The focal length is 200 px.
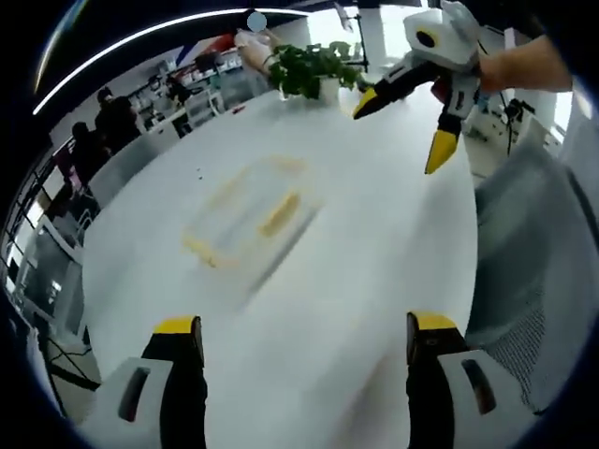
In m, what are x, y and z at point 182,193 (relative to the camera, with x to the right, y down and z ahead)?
(-0.303, -0.081, 0.424)

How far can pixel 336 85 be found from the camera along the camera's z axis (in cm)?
60.8

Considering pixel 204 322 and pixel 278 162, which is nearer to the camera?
pixel 204 322

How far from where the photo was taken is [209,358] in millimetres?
177

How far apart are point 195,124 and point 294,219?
9.909 feet

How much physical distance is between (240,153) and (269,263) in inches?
14.43

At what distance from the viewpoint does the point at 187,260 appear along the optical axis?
28.2 cm

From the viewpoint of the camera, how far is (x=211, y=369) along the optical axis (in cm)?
16.8

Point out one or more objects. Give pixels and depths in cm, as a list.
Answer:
- potted plant (309, 67): 54.1 cm
- white table (374, 281): 21.7 cm

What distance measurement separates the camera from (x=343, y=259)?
0.244 meters

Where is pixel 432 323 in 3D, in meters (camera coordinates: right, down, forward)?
(0.067, 0.051, 0.079)

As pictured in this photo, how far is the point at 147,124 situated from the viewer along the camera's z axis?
2804 mm

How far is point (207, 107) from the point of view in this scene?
2334mm

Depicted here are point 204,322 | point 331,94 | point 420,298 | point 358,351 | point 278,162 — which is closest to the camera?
point 358,351

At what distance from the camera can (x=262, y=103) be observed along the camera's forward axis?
2.981ft

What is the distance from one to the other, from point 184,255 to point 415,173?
44.4 centimetres

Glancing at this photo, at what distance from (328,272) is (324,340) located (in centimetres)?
8.2

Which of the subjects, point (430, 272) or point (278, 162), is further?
point (278, 162)
